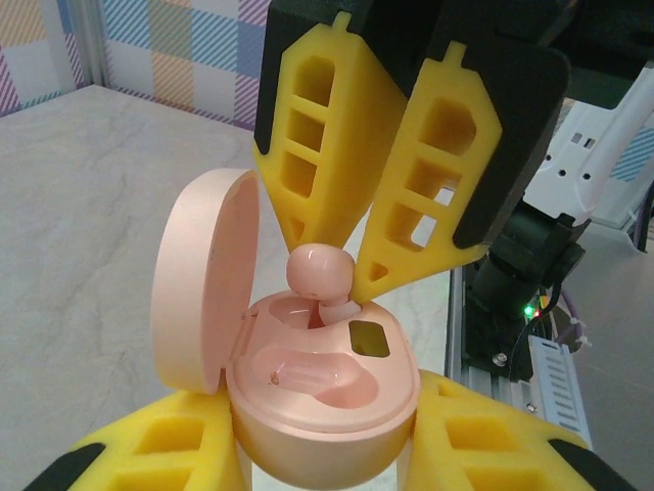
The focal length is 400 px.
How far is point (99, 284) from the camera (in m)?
0.40
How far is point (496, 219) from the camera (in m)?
0.08
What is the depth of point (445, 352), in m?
0.41
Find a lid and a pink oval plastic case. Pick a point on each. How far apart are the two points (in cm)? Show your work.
Lid: pixel (207, 250), depth ≈ 5.9 cm
Pink oval plastic case: pixel (323, 396), depth ≈ 7.5 cm
Difference across the image ≈ 3.2 cm
Depth difference = 7.5 - 5.9 = 1.6 cm
Distance = √(difference across the image² + depth difference²) = √(3.2² + 1.6²) = 3.6 cm
